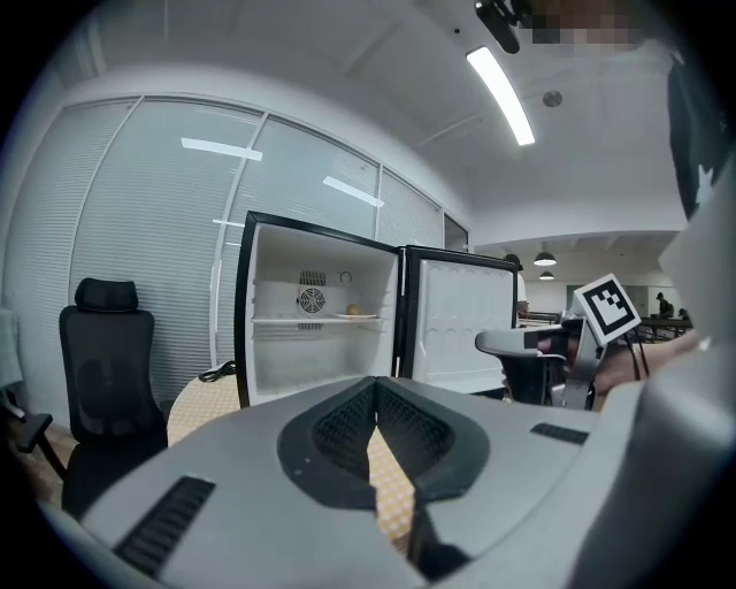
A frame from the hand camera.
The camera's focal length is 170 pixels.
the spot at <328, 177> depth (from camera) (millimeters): 1162
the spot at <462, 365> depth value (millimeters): 471
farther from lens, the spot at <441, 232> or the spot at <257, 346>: spot at <441, 232>
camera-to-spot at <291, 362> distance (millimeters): 519
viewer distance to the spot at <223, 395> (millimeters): 393
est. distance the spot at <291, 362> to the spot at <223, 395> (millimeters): 243
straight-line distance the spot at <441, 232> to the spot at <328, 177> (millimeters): 1541
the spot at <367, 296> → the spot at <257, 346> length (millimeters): 391
